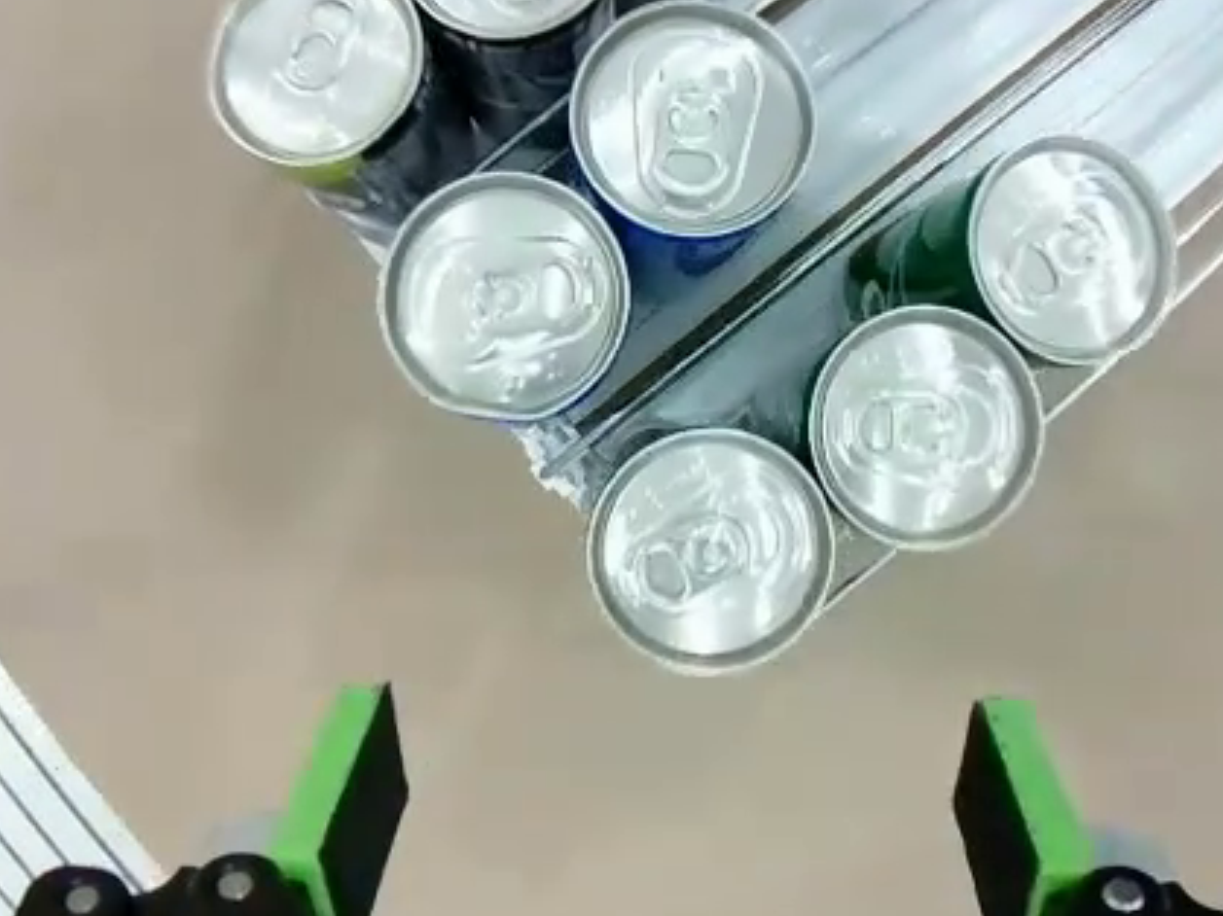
### Would the silver tops located at (707, 544) go between two walls 7.4 centimetres apart?
yep

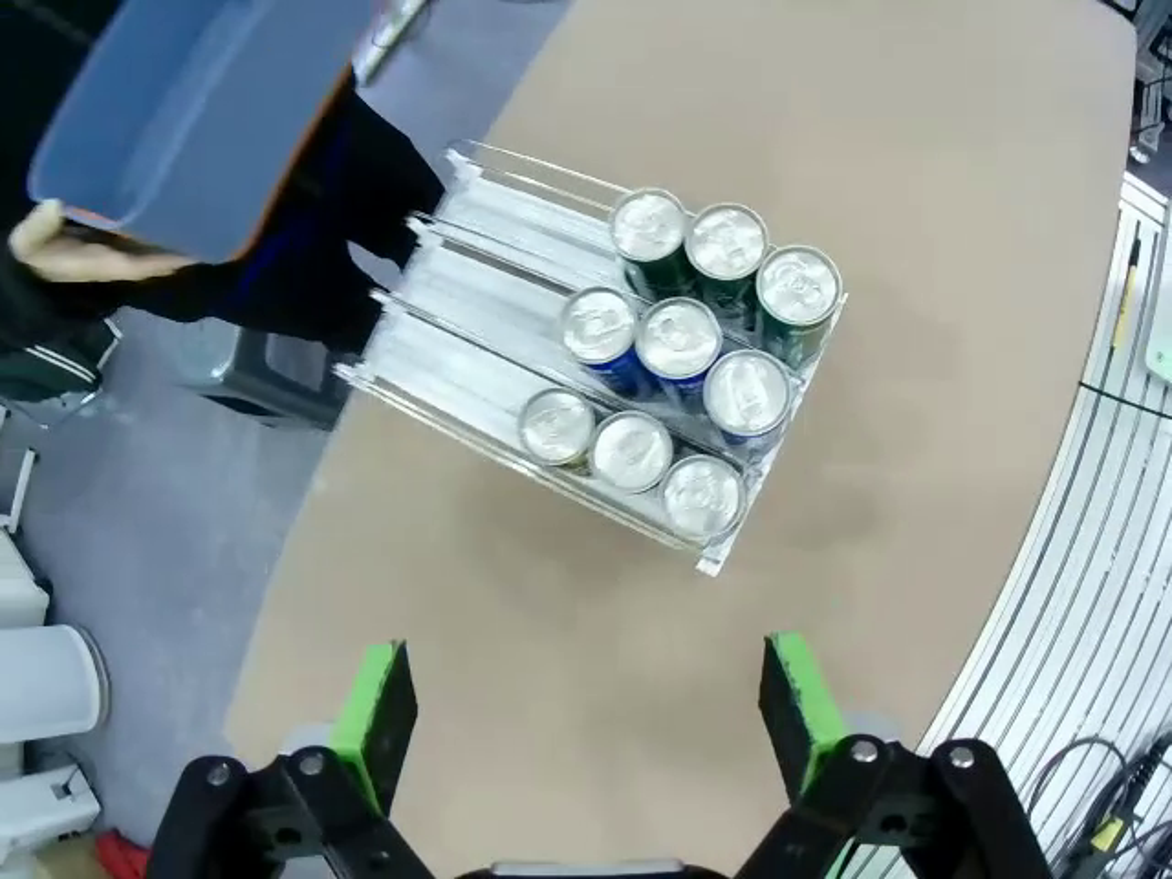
### Would the silver can tops located at (678, 339) go between two walls 2.9 centimetres apart?
nope

